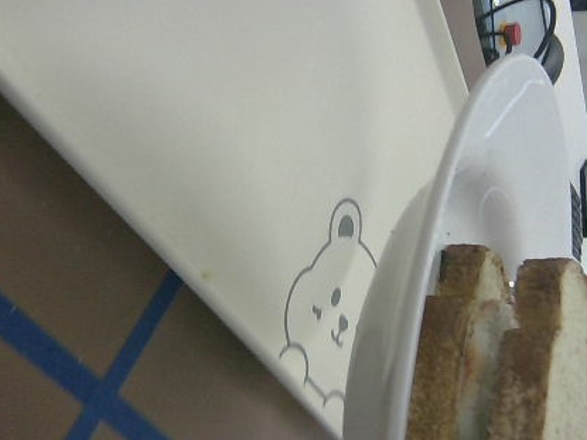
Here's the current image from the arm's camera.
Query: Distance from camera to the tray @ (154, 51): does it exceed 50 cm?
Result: No.
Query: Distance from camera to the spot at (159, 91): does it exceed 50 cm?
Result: No.
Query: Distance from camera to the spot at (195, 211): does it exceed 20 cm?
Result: Yes.
